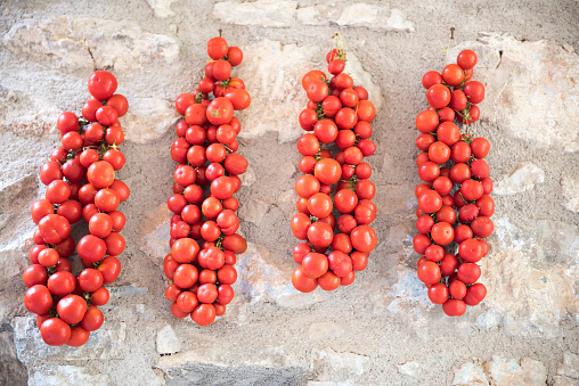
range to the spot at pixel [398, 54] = 106 cm
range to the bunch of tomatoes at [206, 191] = 104 cm
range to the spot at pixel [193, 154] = 100 cm
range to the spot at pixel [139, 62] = 107 cm
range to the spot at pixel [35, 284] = 94 cm
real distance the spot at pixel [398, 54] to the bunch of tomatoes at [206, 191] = 40 cm
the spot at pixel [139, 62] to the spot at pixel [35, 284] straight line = 40 cm
